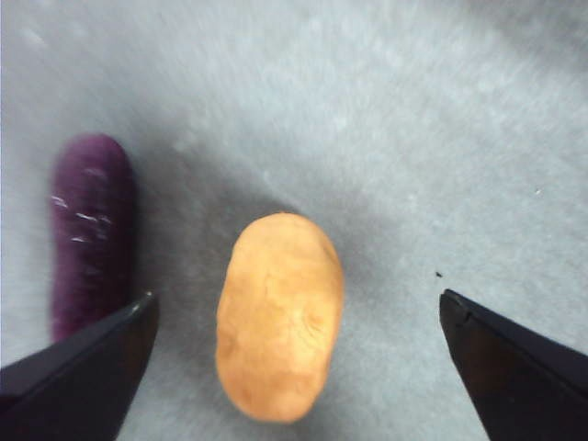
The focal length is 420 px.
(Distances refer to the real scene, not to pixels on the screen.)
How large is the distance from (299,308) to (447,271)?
0.096 m

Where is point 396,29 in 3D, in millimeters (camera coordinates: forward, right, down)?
(263, 60, -120)

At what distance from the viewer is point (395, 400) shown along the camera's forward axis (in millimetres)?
224

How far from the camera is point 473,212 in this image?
0.780 feet

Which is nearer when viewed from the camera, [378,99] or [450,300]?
[450,300]

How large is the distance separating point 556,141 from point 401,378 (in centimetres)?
16.0

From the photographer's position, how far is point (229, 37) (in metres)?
0.275

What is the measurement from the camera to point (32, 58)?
0.942 ft

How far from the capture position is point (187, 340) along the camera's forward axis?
0.241 m

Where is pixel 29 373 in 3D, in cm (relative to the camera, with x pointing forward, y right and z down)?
(8.3, -5.4, 3.0)

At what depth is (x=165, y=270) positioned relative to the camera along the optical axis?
250 millimetres

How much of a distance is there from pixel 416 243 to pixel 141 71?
0.208 metres

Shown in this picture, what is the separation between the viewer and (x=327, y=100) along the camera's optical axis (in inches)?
10.20

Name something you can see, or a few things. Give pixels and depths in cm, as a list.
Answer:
- potato (279, 315): 18.1 cm
- eggplant (89, 235): 22.1 cm

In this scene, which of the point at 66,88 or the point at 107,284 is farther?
the point at 66,88

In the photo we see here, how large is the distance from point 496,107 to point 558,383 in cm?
20.3

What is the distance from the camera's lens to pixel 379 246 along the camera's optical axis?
239 mm

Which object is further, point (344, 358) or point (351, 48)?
point (351, 48)
